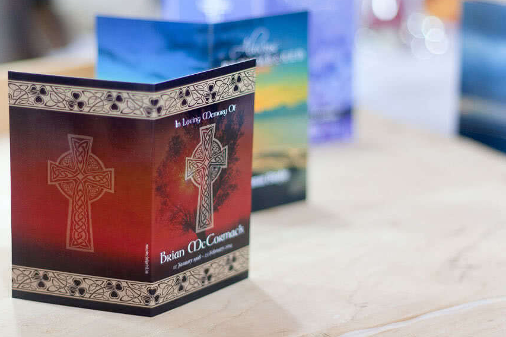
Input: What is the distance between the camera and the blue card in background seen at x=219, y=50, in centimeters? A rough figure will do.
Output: Approximately 62 cm.
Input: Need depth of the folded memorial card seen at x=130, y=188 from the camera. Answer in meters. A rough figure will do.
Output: It's roughly 0.52 m from the lens.
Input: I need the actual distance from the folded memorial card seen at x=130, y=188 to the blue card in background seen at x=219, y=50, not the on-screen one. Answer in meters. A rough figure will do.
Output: Just about 0.14 m.
